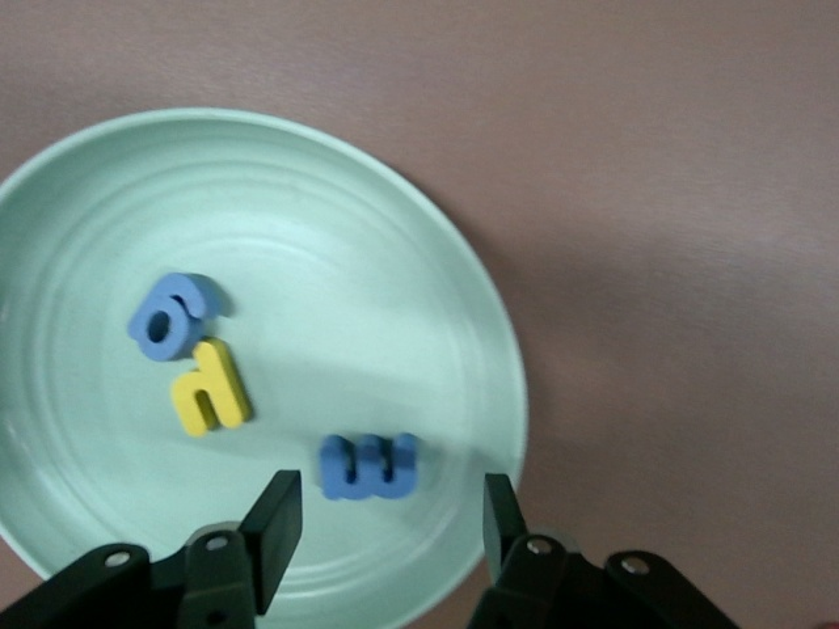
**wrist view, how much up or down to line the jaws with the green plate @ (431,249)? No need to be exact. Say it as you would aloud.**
up three inches

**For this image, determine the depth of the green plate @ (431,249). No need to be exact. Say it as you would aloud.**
seven inches

